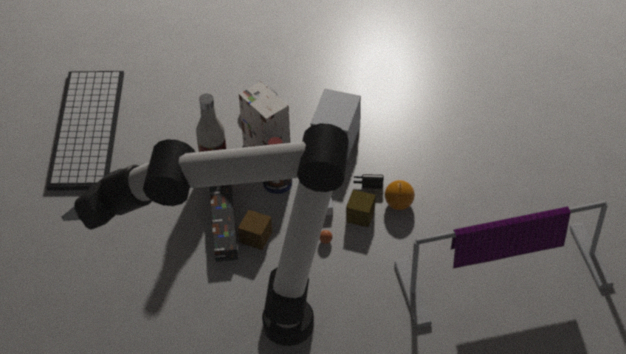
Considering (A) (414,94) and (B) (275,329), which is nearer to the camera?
(B) (275,329)

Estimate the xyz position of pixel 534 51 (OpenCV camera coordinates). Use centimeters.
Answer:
(52.7, -30.0, 279.7)

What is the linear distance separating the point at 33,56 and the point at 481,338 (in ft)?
4.216

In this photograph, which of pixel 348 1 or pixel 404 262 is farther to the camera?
pixel 348 1

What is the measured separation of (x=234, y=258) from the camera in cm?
240.5

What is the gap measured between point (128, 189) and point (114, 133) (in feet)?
2.218

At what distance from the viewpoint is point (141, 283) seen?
7.794ft

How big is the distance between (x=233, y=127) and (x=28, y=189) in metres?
0.471

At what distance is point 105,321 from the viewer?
2.317 metres

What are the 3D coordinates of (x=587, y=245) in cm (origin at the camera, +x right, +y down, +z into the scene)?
(56.1, 14.1, 240.3)

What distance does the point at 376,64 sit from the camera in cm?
277.7

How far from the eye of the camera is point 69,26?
9.456 feet

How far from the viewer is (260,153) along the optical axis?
6.271 ft

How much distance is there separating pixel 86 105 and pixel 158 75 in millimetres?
189

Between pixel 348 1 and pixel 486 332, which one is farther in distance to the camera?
pixel 348 1

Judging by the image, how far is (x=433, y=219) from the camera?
8.104ft

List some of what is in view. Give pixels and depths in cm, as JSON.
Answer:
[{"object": "ball", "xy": [325, 237], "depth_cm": 241.3}, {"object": "keyboard", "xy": [86, 130], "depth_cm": 263.6}]

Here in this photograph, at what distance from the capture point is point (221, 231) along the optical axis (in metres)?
2.412
